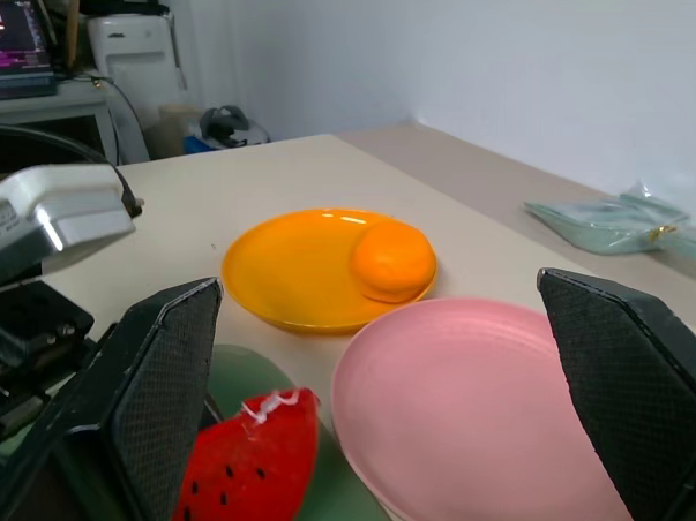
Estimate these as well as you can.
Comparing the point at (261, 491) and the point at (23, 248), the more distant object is the point at (261, 491).
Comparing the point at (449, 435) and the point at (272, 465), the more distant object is the point at (449, 435).
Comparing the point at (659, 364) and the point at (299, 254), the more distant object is the point at (299, 254).
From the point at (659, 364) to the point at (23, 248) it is 16.5 cm.
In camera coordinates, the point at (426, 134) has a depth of 83.4 cm.
